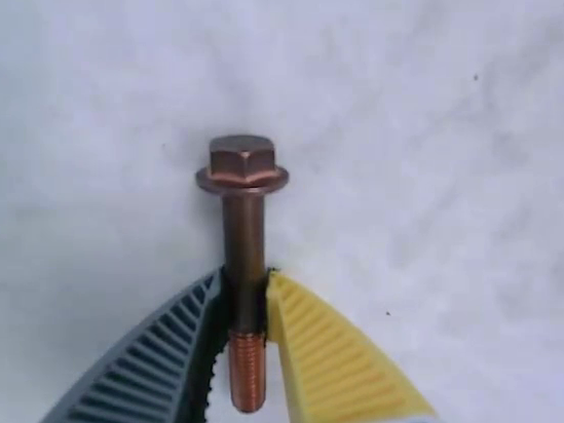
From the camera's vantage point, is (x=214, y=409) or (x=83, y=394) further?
(x=214, y=409)

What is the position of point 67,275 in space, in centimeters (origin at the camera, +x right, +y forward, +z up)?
(-5.8, 12.4, -1.7)

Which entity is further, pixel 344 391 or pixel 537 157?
pixel 537 157

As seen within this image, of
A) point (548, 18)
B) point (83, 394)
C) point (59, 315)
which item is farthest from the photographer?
point (59, 315)

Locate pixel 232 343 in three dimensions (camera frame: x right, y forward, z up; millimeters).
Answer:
(-13, 120, -34)

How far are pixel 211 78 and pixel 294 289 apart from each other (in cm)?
5.4

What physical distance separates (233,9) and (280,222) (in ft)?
0.17

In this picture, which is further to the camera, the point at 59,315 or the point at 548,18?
the point at 59,315

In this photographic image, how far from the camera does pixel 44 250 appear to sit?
0.12m

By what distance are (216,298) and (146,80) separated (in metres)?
0.05

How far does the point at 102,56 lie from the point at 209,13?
27 millimetres

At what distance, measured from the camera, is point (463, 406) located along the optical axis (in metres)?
0.13

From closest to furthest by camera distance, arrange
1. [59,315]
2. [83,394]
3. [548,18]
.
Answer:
[83,394] → [548,18] → [59,315]

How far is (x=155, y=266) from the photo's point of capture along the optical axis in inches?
4.82

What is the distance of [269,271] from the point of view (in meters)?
0.12

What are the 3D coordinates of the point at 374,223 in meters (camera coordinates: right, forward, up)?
(0.023, 0.118, -0.003)

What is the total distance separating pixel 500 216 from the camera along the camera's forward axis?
11.7cm

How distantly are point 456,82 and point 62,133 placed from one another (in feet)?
0.31

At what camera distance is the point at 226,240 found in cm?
11.0

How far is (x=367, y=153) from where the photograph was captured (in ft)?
0.37

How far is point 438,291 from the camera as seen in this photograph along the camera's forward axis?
0.404ft

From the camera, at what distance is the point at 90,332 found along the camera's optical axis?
5.05 inches

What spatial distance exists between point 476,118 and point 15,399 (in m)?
0.15
